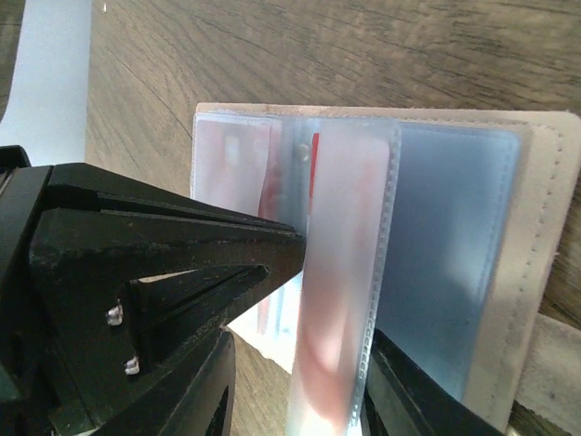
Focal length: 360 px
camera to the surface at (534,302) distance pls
Approximately 7.8 cm
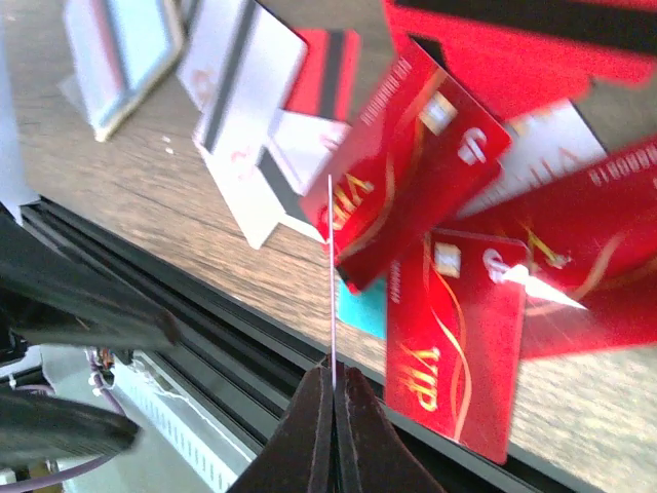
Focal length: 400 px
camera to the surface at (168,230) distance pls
Approximately 29.3 cm
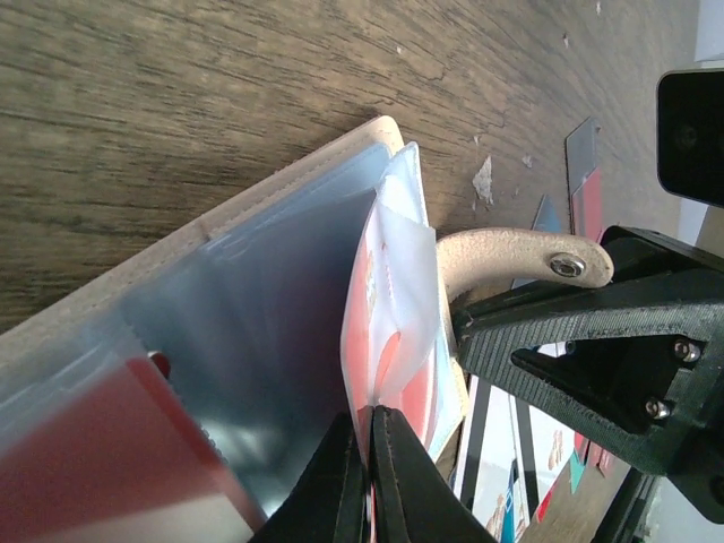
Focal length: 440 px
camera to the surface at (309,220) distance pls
Approximately 9.4 cm
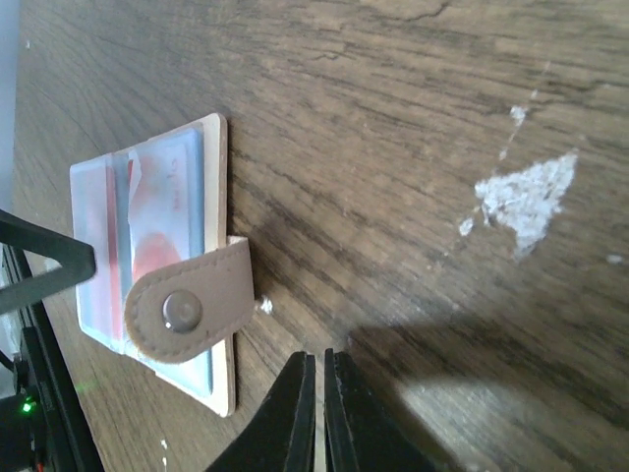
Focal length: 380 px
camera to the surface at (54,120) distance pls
Approximately 29.5 cm
